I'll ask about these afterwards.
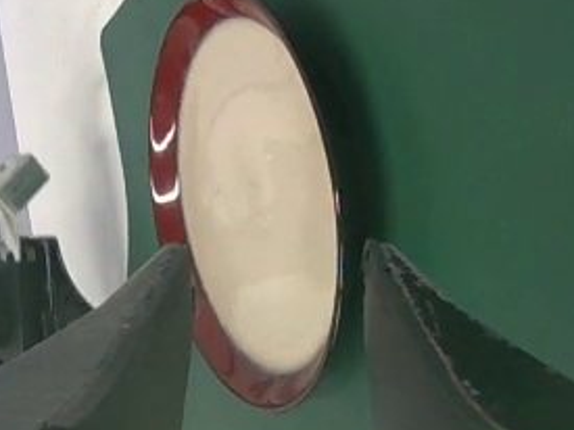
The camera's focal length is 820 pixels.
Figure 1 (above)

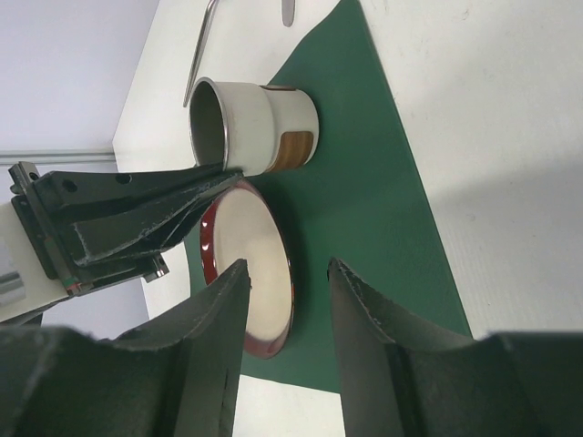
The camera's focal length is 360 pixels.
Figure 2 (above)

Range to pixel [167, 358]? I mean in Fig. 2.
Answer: Roughly 5.2 cm from the viewpoint.
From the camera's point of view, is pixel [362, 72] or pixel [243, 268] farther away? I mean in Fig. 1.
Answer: Pixel [243, 268].
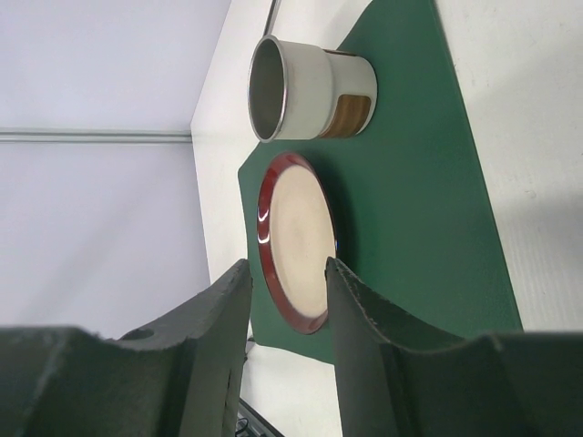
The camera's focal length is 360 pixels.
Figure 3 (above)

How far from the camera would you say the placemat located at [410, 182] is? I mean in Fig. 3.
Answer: The placemat located at [410, 182] sits about 25.4 cm away.
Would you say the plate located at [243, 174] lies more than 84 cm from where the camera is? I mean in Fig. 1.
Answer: No.
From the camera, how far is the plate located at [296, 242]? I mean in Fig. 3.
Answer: 41.2 cm.
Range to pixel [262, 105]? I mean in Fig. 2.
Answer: The depth is 25.0 cm.
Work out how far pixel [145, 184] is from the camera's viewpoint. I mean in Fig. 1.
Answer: Estimated at 55.4 cm.
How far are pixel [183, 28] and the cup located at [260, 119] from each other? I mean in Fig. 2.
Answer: Around 32.4 cm.
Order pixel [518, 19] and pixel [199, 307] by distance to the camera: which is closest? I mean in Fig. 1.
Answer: Pixel [518, 19].
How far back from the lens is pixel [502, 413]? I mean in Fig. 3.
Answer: The depth is 3.2 cm.
